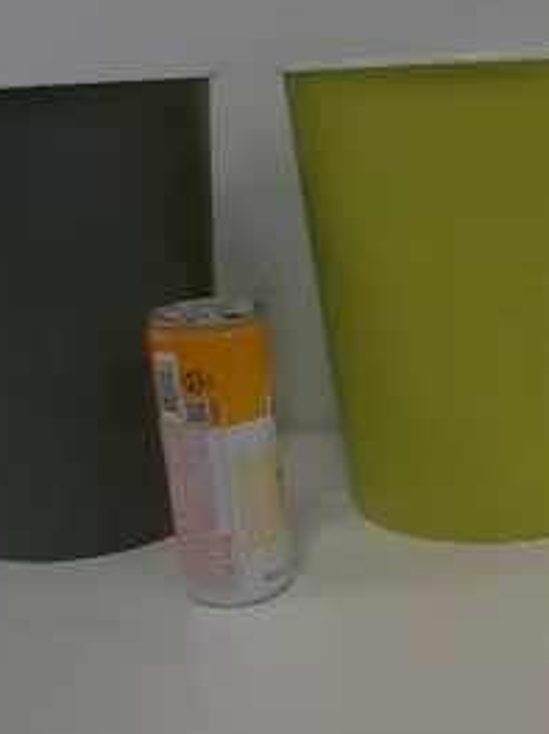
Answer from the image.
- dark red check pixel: not in this picture
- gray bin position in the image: (20, 313)
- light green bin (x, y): (483, 291)
